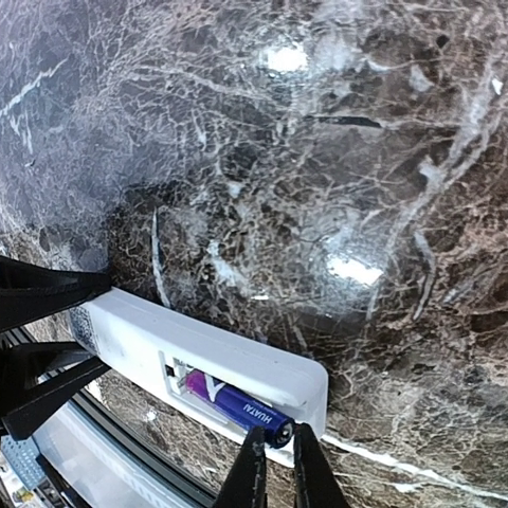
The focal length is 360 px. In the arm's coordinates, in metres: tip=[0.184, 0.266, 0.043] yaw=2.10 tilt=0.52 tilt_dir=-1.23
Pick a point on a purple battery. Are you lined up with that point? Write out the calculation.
Purple battery: pixel (248, 412)
Where the gripper would land: (283, 434)
Error right in the picture ≈ -0.012 m
Error up in the picture ≈ 0.003 m
Picture right, in the arm's axes = (cos(yaw), sin(yaw)) = (cos(2.10), sin(2.10)) = (-0.505, 0.863)
Picture up, in the arm's axes = (-sin(yaw), cos(yaw)) = (-0.863, -0.505)
Move = error right × picture right + error up × picture up = -0.012 × (-0.505, 0.863) + 0.003 × (-0.863, -0.505) = (0.003, -0.012) m
Goal = tip + move = (0.184, 0.266) + (0.003, -0.012) = (0.187, 0.254) m
Length of the move = √(0.003² + (-0.012)²) = 0.012 m
Lined up (within 0.02 m)? 0.012 < 0.02, so yes
